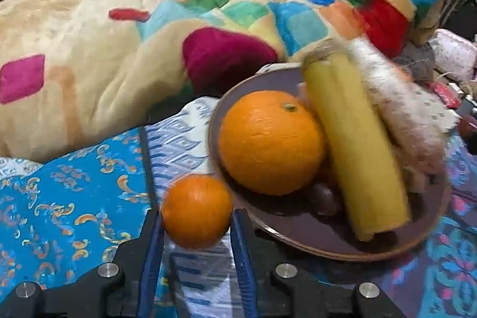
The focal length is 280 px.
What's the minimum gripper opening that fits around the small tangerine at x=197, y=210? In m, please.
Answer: 0.030m or so.
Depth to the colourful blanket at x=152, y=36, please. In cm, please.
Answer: 37.8cm.
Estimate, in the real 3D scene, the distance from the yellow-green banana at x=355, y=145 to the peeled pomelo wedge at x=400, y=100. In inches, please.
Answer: My estimate is 1.4in.
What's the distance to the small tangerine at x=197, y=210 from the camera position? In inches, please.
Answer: Close to 4.2in.
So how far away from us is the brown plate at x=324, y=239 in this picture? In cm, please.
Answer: About 13.8cm from the camera.
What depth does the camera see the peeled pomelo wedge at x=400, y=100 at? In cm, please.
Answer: Somewhere near 11.6cm.
